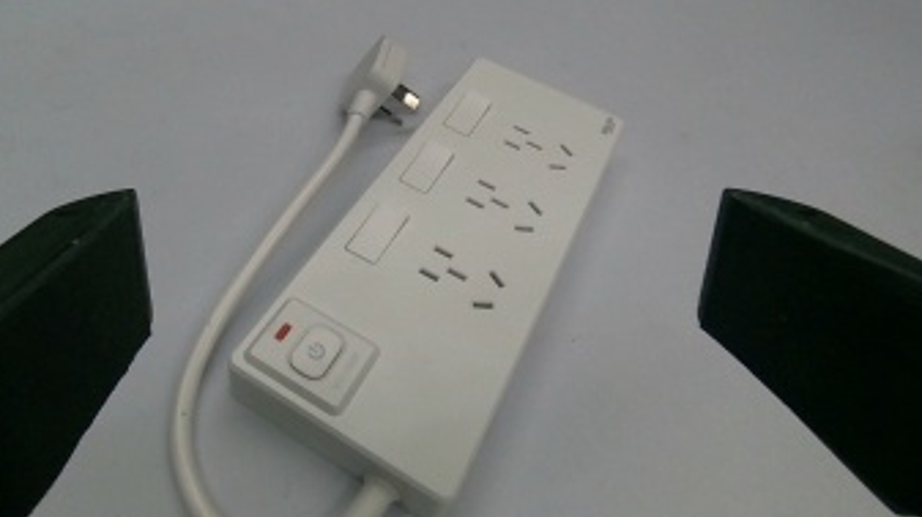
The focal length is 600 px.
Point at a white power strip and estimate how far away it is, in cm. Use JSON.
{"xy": [376, 359], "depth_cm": 20.5}
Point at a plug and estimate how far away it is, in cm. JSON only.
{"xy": [376, 86], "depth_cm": 29.2}
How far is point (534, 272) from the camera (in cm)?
23.8
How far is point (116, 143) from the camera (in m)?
0.285
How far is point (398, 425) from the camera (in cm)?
19.2
